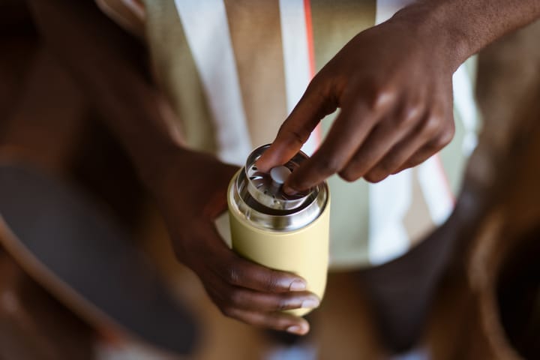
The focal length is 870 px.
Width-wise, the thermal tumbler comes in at 0.080 meters.
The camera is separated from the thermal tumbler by 0.629 meters.
